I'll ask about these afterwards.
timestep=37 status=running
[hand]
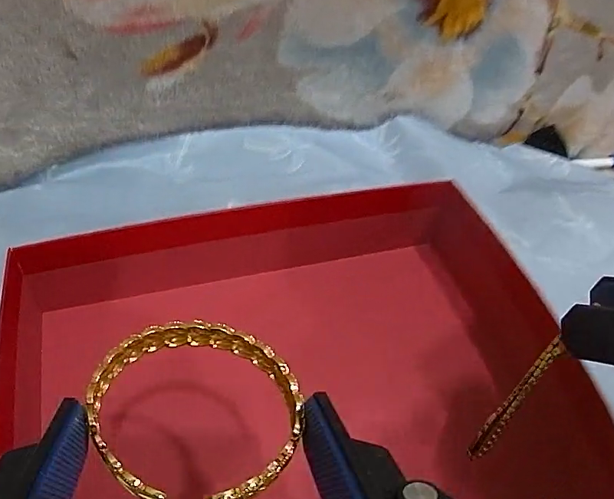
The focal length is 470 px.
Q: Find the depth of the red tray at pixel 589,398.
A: 177mm
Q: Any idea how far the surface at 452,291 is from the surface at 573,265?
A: 110mm
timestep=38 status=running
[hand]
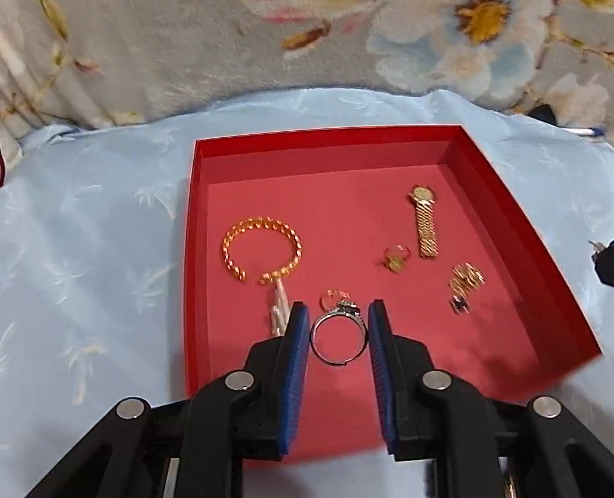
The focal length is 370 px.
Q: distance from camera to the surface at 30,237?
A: 268mm
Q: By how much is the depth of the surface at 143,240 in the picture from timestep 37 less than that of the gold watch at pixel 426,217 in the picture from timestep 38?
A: 77mm
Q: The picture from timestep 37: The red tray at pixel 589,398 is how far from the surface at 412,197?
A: 143mm
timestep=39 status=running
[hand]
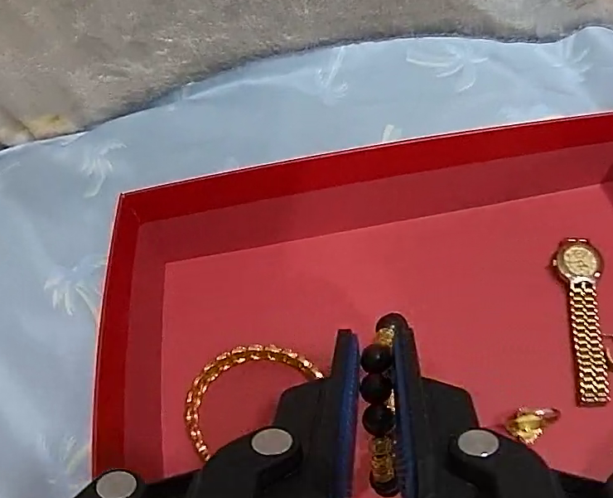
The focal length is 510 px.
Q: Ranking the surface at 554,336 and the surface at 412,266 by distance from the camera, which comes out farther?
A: the surface at 412,266
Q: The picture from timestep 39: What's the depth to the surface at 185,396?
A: 198mm
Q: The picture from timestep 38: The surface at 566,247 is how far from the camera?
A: 286mm
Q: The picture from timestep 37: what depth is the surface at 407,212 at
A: 268mm
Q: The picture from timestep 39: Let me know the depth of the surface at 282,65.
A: 313mm
